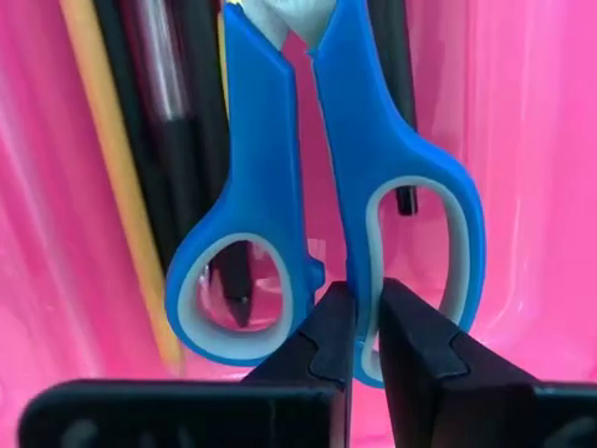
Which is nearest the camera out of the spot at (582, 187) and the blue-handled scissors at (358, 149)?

the blue-handled scissors at (358, 149)

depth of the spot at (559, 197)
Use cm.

14.5 cm

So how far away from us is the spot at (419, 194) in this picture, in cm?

13.2 cm

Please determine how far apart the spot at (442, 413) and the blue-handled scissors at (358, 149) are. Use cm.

5.6 cm

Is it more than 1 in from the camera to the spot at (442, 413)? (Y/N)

Y

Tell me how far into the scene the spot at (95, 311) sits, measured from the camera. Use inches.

5.2 in

